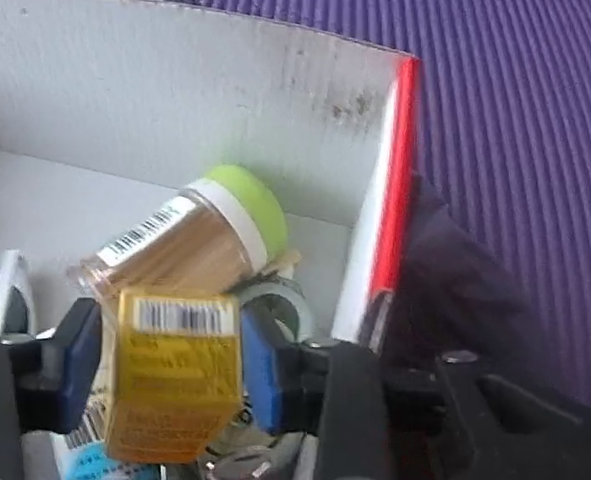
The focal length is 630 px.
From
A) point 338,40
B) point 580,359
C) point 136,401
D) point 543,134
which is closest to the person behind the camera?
point 136,401

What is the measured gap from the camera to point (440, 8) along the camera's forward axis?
40.9 centimetres

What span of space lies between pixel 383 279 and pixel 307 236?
0.405 ft

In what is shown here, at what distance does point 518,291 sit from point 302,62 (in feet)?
0.452

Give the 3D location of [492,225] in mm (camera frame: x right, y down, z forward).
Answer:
(101, -6, 313)

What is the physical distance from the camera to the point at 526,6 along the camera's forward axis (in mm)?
420

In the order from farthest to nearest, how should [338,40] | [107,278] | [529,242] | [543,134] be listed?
[543,134]
[529,242]
[107,278]
[338,40]

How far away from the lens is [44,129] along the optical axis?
0.271 m

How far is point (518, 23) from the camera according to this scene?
40.8cm

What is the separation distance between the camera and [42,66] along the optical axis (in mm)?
236

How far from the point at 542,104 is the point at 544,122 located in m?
0.016

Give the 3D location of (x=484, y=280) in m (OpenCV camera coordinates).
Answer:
(0.084, 0.019, 0.270)

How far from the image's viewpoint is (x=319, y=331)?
0.858 feet

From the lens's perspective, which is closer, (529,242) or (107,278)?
(107,278)

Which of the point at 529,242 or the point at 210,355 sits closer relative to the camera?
the point at 210,355

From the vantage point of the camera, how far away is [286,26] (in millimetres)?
203

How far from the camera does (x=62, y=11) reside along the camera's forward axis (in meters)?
0.211

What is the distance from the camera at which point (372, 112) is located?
226 millimetres

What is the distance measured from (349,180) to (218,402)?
0.503 ft

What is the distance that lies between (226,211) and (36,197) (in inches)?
4.17

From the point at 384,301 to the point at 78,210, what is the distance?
6.89 inches

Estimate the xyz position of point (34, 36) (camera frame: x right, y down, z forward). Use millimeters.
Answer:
(-101, -79, 223)

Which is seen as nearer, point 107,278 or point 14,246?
point 107,278
